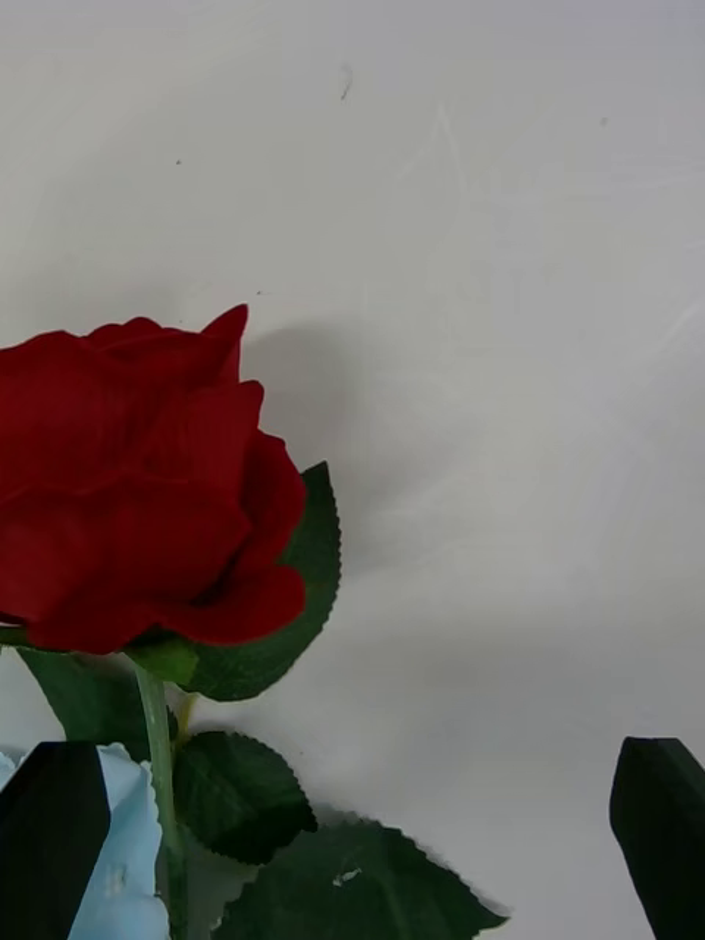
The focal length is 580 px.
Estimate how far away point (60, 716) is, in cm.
17.0
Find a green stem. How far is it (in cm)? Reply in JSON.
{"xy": [153, 693], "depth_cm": 14.5}
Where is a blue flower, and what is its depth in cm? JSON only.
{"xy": [121, 892], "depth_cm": 13.2}
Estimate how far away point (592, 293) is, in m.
0.146
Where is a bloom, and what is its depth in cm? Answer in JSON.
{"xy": [121, 485], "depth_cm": 9.3}
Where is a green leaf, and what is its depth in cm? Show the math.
Position in the image: (241, 798)
Endpoints: (188, 826), (285, 762)
Size in the image = √((285 − 188)² + (826 − 762)²) = 116 px
Actual size ≈ 3.4 cm
Depth = focal length × actual size ÷ size in the image = 580 × 3.4 ÷ 116 = 17.0 cm
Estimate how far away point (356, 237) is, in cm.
14.5
